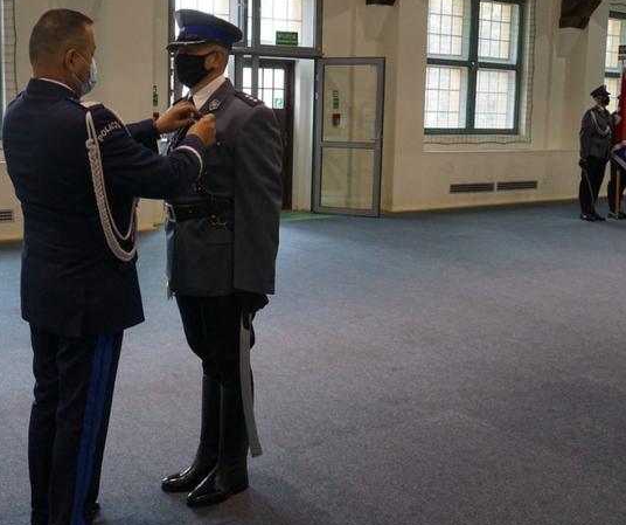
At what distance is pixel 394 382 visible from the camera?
3.78 metres

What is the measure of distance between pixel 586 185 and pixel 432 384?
6.21 meters

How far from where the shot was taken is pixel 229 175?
239 centimetres

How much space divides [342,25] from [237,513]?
7674 millimetres

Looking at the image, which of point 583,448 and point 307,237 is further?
point 307,237

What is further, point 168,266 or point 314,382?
point 314,382

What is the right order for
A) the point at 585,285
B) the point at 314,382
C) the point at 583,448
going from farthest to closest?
the point at 585,285 > the point at 314,382 > the point at 583,448

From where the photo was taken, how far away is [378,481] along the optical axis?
278 cm

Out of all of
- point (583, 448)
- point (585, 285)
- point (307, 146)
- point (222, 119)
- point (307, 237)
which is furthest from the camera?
point (307, 146)

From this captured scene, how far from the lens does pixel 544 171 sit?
11.2 meters

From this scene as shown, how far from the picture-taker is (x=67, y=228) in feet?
6.81

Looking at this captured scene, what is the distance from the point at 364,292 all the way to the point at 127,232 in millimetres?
3524

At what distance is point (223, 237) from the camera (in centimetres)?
240

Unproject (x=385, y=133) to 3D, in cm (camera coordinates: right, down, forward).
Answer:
(83, -146, 978)

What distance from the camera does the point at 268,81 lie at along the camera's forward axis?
950 centimetres

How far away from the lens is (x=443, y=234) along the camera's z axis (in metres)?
8.18

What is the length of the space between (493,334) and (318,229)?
12.8 ft

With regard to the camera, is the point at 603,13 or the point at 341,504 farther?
the point at 603,13

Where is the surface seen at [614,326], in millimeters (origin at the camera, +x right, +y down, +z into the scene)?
(1705, 363, 4870)

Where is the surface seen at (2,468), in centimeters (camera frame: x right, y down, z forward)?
(-101, 67, 280)

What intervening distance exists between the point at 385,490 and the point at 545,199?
9.15m

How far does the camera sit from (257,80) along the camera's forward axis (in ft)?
29.2

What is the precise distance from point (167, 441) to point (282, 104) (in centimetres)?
702
